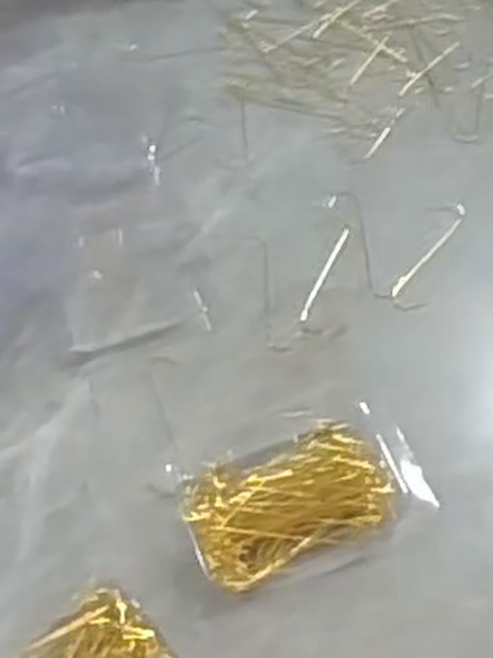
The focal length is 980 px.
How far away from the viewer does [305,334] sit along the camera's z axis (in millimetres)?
414

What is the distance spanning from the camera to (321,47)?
1.713 feet

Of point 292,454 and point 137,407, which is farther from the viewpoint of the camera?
point 137,407

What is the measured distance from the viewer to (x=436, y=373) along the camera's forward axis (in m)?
0.40

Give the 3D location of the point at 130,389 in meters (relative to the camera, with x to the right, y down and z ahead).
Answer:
(-0.048, 0.025, 0.412)

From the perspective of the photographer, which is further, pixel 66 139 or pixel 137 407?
pixel 66 139

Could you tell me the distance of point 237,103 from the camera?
0.50 m

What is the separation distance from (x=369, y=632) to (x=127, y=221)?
22.1 centimetres

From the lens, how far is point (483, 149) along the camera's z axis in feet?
1.54

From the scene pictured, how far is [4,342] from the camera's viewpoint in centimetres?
43.2

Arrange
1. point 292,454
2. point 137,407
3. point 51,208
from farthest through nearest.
point 51,208, point 137,407, point 292,454

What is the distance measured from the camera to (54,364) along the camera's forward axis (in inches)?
16.66

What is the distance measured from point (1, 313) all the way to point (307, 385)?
0.14 metres

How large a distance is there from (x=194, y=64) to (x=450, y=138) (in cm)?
14.2

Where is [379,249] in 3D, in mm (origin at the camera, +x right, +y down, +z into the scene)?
(61, -36, 440)

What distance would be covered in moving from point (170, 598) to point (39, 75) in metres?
0.29

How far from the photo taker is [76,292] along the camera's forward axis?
0.44m

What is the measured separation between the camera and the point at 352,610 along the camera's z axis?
347 millimetres

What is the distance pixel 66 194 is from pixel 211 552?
0.662ft

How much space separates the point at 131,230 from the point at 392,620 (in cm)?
21.6

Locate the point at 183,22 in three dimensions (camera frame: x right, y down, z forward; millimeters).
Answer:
(-34, -167, 537)

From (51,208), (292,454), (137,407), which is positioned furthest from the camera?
(51,208)

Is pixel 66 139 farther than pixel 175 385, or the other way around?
pixel 66 139
